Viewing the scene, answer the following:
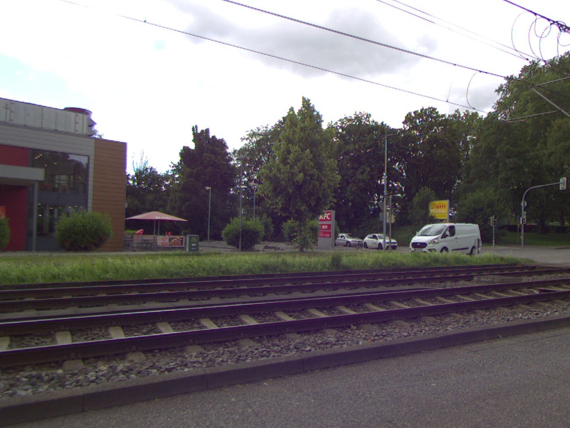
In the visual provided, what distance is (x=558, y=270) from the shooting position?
14.4 m

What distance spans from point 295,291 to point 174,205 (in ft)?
144

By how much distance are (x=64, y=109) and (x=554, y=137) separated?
56122 millimetres

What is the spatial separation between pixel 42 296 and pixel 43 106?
88.4 ft

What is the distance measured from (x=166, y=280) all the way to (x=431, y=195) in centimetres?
4164

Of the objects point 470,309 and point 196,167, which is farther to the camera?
point 196,167

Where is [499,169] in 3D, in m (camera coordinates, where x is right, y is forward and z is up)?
(26.01, 50.91, 5.16)

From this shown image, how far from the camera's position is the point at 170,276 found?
10931mm

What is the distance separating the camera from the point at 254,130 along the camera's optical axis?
7259cm

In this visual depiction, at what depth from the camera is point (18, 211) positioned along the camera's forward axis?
28.8m

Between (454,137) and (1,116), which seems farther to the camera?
(454,137)

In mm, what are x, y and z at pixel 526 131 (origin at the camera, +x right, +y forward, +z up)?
(36306, 63040, 11884)

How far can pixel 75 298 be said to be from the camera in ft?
25.8

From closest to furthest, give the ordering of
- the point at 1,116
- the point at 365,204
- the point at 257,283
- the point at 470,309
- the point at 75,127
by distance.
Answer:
the point at 470,309, the point at 257,283, the point at 1,116, the point at 75,127, the point at 365,204

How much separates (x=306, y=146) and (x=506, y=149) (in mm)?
35381

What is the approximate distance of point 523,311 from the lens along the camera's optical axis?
6.95 metres

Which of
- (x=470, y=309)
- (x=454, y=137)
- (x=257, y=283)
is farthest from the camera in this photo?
(x=454, y=137)

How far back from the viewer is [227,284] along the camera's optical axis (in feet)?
35.8

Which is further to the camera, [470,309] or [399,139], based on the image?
[399,139]

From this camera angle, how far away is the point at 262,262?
12849mm

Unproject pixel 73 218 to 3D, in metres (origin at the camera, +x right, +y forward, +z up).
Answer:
(-11.38, 23.81, -0.25)

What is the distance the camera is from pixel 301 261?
44.3 feet

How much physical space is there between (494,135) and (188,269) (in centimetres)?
4946
